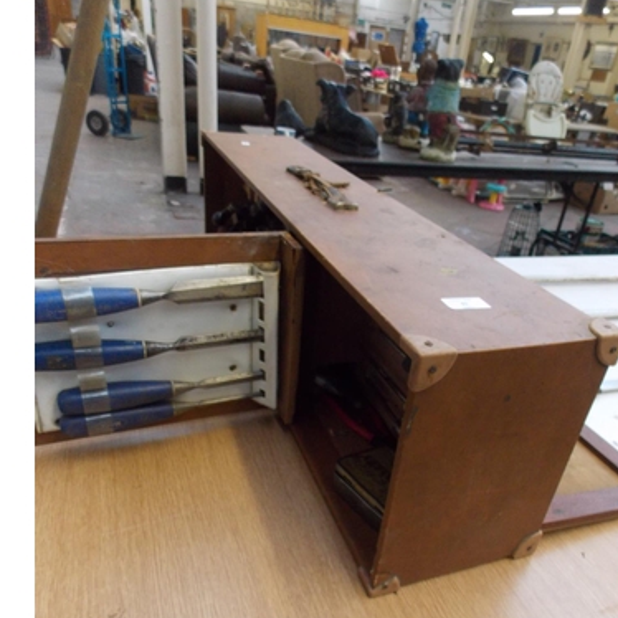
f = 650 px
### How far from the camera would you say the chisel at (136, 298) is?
64 cm.

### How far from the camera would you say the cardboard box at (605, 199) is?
414 cm.

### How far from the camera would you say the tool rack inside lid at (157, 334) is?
69 cm.

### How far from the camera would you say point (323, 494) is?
70 cm.

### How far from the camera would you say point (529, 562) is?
66 cm.

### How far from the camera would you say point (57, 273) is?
62 cm.

